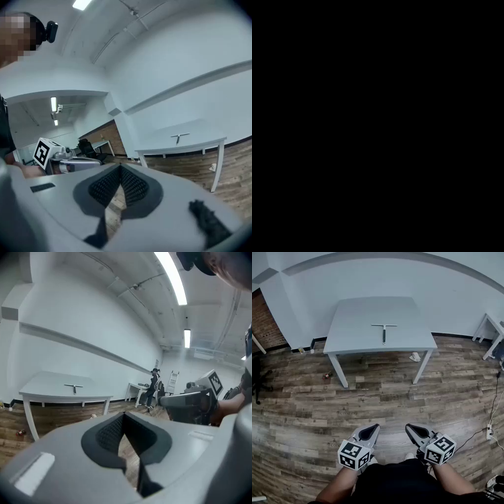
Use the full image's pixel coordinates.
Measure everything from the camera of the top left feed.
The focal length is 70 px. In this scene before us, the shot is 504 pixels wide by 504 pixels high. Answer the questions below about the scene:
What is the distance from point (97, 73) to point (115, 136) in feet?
7.010

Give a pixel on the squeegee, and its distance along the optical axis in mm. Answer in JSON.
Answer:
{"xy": [179, 136], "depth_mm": 778}

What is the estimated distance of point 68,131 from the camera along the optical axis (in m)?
5.091

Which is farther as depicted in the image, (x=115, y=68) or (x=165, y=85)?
(x=115, y=68)

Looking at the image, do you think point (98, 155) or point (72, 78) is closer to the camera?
point (72, 78)

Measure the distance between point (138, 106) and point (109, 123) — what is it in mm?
1295

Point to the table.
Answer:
(204, 134)

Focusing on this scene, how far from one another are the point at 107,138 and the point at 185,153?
8.641 ft

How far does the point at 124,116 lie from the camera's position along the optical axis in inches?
78.61

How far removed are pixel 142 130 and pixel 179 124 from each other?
2.966 feet

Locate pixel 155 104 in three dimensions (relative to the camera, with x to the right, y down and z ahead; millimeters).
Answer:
(663, -473, 1566)

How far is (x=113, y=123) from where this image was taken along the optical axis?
2554 mm

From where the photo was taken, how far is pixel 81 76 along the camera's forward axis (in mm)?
1376

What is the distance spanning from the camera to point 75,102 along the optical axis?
3274 millimetres

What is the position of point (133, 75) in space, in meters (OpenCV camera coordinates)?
(0.189, -1.159, 1.537)

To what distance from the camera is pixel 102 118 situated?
105.32 inches

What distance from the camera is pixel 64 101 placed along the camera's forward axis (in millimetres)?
2958

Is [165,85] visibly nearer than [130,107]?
Yes

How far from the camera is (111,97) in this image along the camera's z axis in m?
1.879
